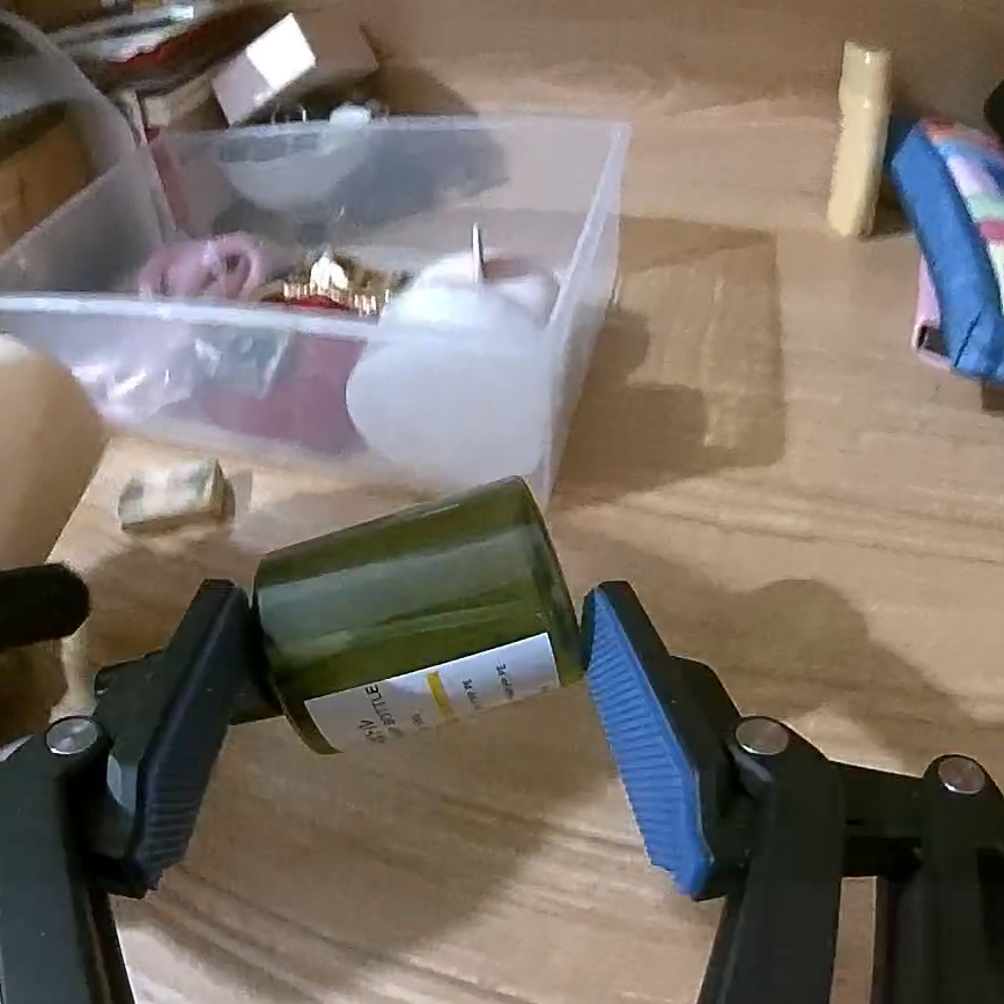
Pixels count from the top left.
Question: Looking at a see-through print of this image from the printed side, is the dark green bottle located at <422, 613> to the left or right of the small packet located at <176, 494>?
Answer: Right

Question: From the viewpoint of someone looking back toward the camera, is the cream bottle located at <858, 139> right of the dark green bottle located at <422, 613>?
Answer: No

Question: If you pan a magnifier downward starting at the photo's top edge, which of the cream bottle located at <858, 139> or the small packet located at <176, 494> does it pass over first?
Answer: The cream bottle

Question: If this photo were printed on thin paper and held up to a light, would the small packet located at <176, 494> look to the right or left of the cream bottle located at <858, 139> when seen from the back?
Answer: Right

